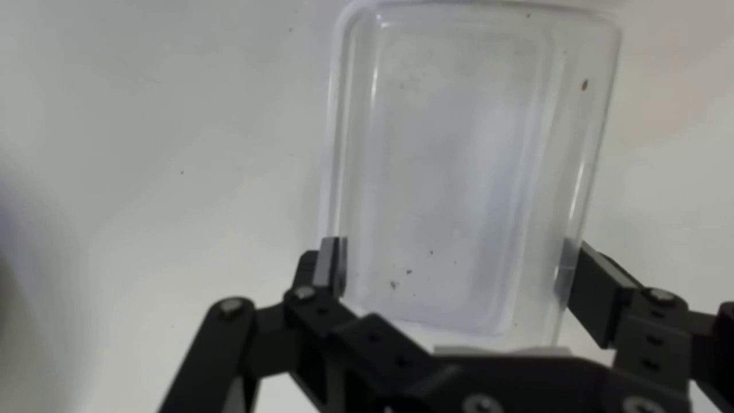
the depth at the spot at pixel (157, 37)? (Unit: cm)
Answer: 21.6
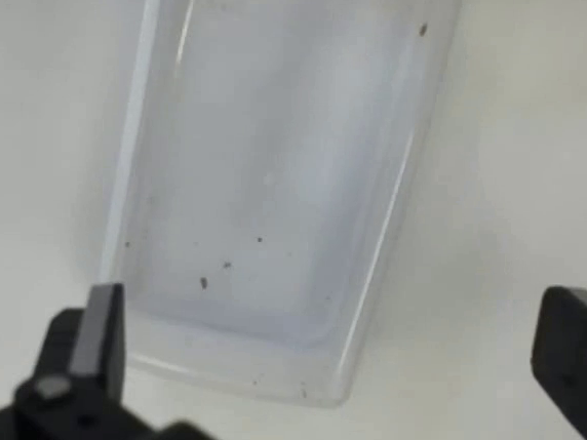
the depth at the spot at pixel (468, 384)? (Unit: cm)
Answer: 32.5
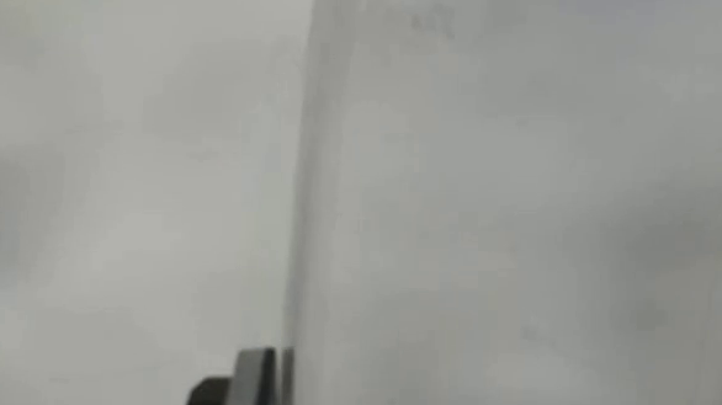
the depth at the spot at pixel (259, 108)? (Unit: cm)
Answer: 20.5
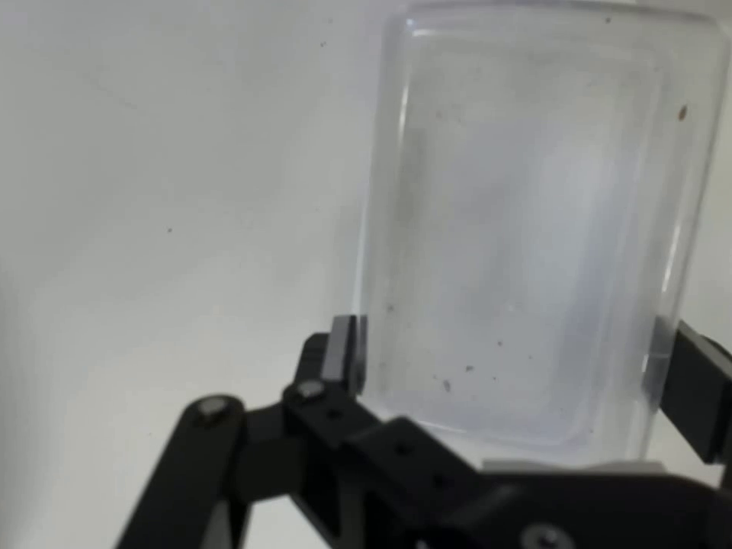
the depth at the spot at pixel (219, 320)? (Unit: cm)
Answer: 24.3
